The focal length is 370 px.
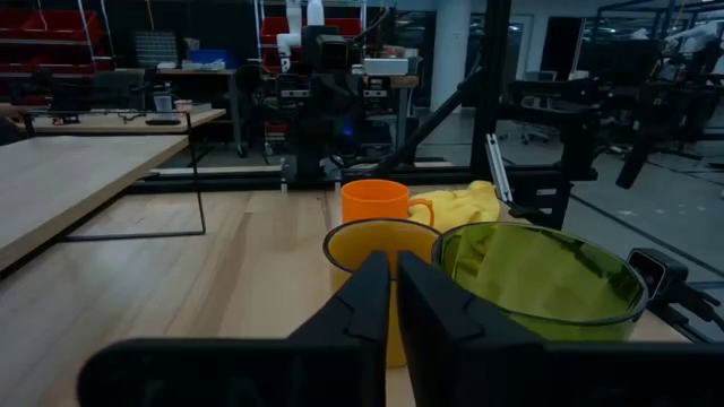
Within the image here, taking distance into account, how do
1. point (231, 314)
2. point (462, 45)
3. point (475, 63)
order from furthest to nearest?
point (462, 45) > point (475, 63) > point (231, 314)

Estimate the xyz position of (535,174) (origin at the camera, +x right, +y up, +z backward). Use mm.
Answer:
(381, 73, -814)

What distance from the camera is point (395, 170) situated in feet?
2.699

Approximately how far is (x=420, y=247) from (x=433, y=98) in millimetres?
4774

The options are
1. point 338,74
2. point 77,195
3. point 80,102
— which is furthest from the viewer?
point 80,102

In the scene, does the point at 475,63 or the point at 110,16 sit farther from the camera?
the point at 110,16

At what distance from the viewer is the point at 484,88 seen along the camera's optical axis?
0.744 metres

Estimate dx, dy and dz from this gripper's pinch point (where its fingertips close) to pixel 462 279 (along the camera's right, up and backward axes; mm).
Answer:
(45, -22, -99)

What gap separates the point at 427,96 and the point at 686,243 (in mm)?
3238

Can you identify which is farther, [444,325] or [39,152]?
[39,152]

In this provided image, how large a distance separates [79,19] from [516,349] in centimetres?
486.5

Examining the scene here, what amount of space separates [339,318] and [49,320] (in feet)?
1.480

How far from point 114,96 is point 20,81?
1.338 feet

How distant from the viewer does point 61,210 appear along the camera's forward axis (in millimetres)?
250

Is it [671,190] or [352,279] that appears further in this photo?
[671,190]

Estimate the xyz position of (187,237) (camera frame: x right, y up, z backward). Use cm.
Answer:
(-26.7, -4.6, -54.9)

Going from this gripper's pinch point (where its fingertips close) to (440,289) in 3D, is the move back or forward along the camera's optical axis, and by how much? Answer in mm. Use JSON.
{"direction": "back", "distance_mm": 32}

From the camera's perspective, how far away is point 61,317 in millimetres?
376

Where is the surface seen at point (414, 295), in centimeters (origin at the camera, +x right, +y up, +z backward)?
(1.1, -2.0, -8.4)

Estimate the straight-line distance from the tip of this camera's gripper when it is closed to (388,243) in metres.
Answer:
0.264

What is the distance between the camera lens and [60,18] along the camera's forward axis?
353.7 centimetres

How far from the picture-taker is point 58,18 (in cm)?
353.4

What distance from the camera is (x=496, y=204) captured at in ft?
2.077

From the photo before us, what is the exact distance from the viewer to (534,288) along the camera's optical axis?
207mm

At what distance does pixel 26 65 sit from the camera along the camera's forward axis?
11.611 ft

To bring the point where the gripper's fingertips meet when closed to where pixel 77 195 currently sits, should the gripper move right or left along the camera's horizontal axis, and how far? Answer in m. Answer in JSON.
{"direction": "left", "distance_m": 0.231}

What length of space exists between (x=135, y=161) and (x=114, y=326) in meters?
0.168
